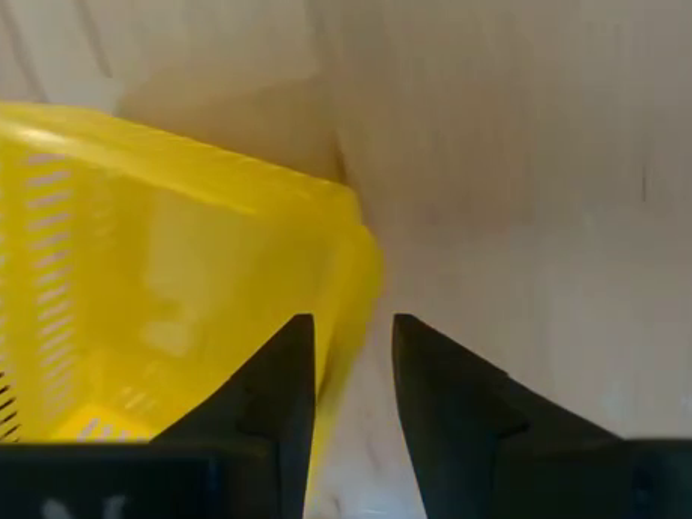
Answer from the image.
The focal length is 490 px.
> What distance is pixel 438,450 from the camera at?
Looks like 84 millimeters.
> Estimate how far from the lens pixel 94,20 is.
Roughly 146 millimeters.
> I need to know: is pixel 251,14 nearer the camera than pixel 447,378 is? Write 1 for yes and 0 for no.
0
> Could you work out the distance between pixel 533,464 and pixel 185,57?
That's roughly 138 millimeters.
> Which is the more distant of pixel 533,464 and pixel 185,57?
Pixel 185,57 lies farther out.
> Please tell me the depth of pixel 629,140 as seen from the camera.
It's about 116 millimeters away.
> Using depth, how far is pixel 447,378 from pixel 251,14?
About 109 millimeters.
